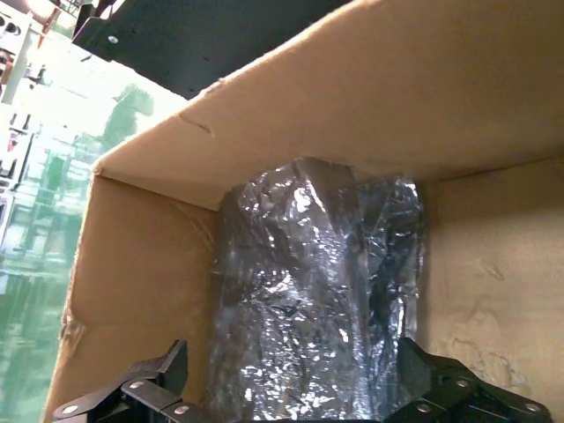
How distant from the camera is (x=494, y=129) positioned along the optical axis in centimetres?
17.3

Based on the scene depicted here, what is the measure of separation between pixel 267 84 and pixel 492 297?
17.5cm

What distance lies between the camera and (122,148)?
20.8cm

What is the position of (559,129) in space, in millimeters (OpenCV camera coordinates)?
(139, -40, 170)

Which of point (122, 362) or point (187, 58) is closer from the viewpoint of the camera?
point (122, 362)

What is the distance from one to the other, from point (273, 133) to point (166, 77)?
348 millimetres

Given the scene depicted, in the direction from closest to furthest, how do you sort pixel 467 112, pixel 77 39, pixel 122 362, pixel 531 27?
pixel 531 27
pixel 467 112
pixel 122 362
pixel 77 39

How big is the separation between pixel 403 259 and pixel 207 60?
345 millimetres

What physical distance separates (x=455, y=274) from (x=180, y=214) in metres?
0.207

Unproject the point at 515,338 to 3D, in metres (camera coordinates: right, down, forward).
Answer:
(0.130, 0.071, 0.189)

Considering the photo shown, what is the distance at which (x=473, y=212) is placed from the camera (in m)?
0.219

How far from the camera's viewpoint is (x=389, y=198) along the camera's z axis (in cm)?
23.8

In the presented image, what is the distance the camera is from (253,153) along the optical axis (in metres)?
0.206

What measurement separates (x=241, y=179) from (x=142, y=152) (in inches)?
2.66

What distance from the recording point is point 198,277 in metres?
0.287

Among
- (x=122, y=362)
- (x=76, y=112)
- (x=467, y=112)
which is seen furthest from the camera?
(x=76, y=112)

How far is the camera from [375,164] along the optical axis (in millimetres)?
214

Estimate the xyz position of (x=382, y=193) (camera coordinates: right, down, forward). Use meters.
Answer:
(0.071, -0.011, 0.239)

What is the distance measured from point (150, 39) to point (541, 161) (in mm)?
399

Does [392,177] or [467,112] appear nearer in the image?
[467,112]

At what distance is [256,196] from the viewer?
9.53 inches

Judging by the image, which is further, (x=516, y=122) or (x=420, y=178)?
(x=420, y=178)

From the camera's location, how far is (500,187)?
0.696 feet
